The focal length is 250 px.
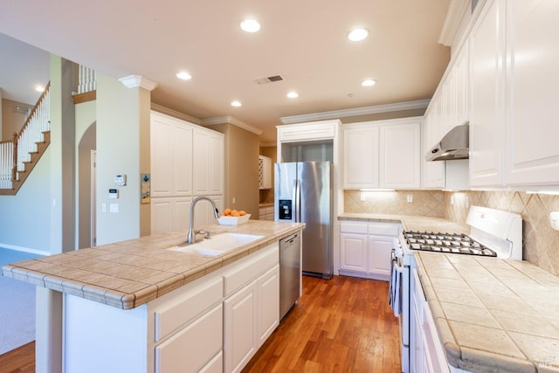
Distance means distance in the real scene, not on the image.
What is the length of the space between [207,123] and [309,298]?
3675 millimetres

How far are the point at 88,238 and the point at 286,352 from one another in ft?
14.0

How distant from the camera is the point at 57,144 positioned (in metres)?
4.25

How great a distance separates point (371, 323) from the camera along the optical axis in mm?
2510

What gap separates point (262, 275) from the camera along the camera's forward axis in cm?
201

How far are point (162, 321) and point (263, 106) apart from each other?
3.56 meters

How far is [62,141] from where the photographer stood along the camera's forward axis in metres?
4.21

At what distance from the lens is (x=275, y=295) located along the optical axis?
7.39 ft

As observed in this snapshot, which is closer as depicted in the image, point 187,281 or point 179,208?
point 187,281

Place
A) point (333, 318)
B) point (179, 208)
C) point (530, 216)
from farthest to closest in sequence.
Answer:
1. point (179, 208)
2. point (333, 318)
3. point (530, 216)

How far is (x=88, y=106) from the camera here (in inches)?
166

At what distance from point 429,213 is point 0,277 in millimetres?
6519

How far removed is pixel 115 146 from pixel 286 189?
242cm

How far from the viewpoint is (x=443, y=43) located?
214 centimetres

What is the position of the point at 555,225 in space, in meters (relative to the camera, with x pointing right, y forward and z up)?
(1.28, 1.15, -0.18)

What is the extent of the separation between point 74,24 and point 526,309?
3.27 metres

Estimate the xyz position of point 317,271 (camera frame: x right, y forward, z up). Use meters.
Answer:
(0.58, 3.82, -1.30)

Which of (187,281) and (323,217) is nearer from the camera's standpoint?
(187,281)

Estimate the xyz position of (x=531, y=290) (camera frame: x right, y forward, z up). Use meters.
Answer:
(1.07, 1.06, -0.44)

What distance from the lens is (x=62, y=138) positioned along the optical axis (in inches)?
165

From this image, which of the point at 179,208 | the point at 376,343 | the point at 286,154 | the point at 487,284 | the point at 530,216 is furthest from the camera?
the point at 286,154

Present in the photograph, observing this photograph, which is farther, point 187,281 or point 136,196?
point 136,196

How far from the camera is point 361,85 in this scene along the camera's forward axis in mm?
3201
